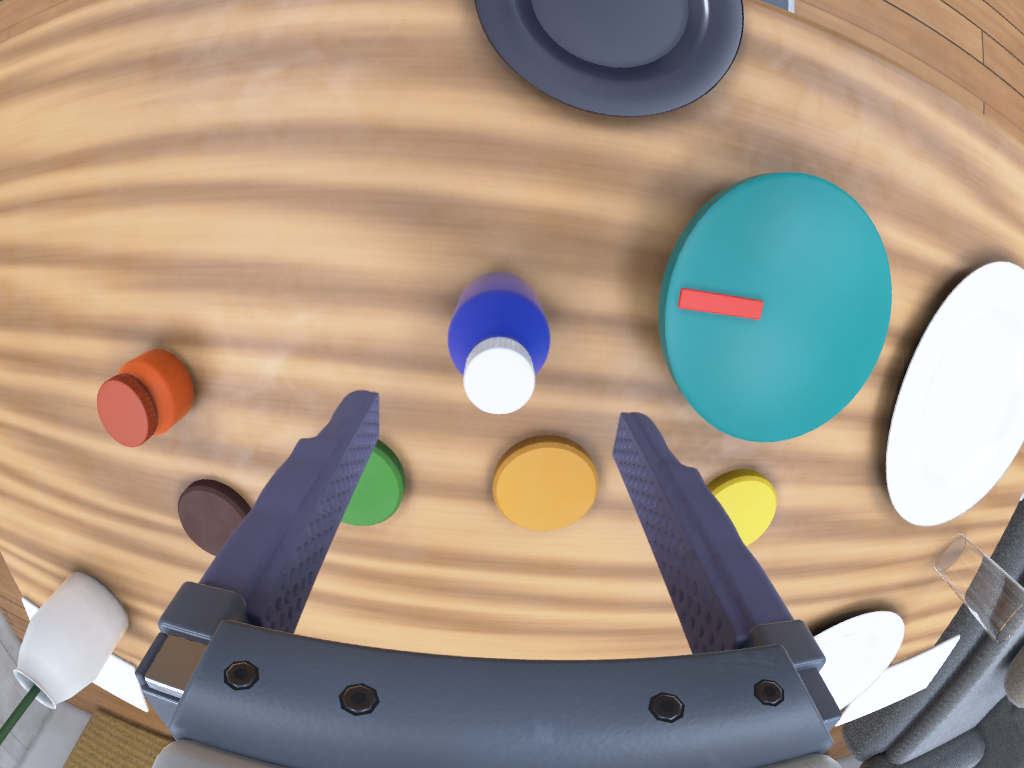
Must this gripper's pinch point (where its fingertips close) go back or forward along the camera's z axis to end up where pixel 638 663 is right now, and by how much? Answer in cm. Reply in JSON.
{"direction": "back", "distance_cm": 11.0}

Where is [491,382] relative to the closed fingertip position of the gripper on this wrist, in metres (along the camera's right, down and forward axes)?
(-0.003, -0.014, 0.025)

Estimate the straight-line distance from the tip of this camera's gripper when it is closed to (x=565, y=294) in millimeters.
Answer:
165

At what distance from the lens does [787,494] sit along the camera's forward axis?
0.375m

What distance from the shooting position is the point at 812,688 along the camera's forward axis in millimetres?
61

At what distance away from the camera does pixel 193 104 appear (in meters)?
0.254

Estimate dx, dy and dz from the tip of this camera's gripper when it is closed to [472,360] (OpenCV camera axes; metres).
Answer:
(-0.011, -0.023, 0.023)

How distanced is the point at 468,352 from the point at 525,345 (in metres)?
0.026

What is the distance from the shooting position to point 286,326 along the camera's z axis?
0.313 m

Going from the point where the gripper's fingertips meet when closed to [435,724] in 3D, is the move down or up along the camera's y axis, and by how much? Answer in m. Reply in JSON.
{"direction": "down", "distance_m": 0.024}

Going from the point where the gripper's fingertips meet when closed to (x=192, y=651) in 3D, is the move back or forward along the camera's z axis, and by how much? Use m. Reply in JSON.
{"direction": "back", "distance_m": 0.112}

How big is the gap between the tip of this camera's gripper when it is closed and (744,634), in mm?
108

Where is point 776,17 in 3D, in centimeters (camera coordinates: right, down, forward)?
(18.1, -25.1, 24.3)

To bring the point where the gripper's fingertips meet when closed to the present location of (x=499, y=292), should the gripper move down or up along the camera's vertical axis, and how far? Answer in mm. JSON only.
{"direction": "up", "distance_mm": 58}

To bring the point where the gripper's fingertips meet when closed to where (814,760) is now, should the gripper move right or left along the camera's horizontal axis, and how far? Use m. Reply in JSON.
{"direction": "right", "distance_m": 0.041}

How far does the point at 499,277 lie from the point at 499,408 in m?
0.106

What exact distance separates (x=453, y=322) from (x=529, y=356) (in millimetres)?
54

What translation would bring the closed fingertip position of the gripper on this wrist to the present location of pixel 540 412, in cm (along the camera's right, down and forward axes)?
(2.4, 0.6, 17.3)

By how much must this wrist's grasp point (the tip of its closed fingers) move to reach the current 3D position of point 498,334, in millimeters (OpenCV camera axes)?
(-1, -35, 48)

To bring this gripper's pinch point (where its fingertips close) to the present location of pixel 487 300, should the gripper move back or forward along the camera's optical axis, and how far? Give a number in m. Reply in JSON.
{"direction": "forward", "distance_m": 0.065}
